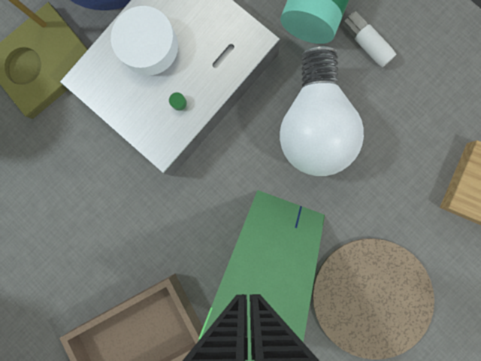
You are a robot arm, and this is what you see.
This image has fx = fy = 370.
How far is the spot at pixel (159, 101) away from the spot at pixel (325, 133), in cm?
12 cm
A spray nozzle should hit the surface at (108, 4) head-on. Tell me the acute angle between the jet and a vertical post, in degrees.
90°
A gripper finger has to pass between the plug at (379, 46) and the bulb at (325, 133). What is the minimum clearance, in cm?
3 cm
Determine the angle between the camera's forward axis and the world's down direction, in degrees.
5°
